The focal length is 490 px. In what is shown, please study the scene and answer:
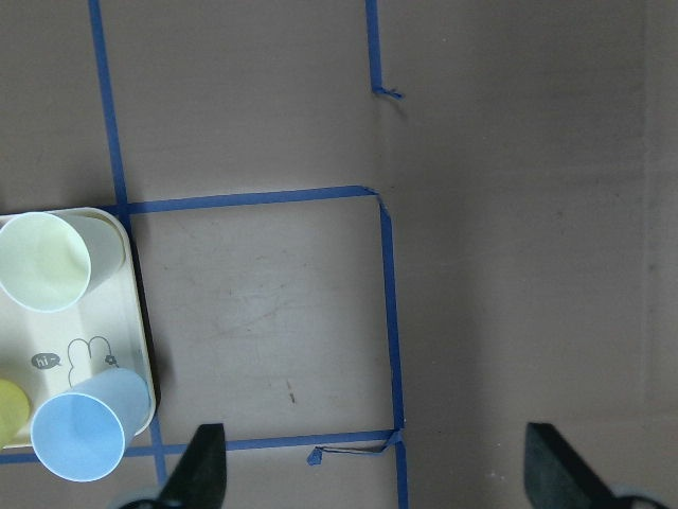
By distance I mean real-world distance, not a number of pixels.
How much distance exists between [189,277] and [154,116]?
0.487ft

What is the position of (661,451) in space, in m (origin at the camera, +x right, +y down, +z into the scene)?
(0.317, 0.193, 0.484)

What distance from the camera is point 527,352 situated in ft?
1.539

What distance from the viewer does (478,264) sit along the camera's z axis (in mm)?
456

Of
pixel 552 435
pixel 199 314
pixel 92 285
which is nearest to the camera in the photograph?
pixel 552 435

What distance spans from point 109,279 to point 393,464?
32.8 cm

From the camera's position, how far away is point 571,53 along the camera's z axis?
0.427m

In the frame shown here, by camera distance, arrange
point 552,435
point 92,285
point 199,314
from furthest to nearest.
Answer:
point 199,314 > point 92,285 > point 552,435

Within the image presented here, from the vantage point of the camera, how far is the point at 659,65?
1.405ft

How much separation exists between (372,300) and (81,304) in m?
0.276

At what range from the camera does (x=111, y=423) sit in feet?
1.434

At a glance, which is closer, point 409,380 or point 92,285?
point 92,285

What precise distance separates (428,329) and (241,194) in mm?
215

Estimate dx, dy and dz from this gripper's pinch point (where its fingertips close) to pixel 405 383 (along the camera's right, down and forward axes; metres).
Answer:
(0.049, 0.065, 0.314)

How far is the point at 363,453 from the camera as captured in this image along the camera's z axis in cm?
48.6

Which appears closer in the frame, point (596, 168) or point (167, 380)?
point (596, 168)

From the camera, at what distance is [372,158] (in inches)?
17.41

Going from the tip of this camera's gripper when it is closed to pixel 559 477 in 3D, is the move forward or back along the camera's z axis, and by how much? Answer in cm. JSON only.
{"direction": "back", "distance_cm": 3.8}

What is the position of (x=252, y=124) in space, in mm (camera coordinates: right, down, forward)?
(-79, -118, 439)

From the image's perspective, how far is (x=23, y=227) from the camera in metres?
0.411

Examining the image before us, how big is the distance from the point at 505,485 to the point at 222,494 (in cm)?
43.1

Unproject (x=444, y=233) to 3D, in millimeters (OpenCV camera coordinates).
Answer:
(95, -21, 452)

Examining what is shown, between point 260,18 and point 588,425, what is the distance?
0.488m

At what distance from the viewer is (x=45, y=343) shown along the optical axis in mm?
471

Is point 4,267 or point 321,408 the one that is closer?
point 4,267

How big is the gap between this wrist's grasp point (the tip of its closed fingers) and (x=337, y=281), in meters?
0.302

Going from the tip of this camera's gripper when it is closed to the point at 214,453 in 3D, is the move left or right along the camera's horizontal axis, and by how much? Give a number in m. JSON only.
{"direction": "left", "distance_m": 0.047}
